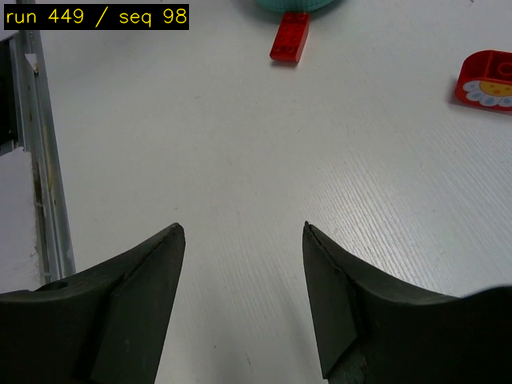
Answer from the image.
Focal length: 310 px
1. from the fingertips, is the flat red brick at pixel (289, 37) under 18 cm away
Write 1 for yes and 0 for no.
0
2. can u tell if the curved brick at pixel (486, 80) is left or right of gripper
right
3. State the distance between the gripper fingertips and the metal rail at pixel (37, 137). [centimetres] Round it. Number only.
43
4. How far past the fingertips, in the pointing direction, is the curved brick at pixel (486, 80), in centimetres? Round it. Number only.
17
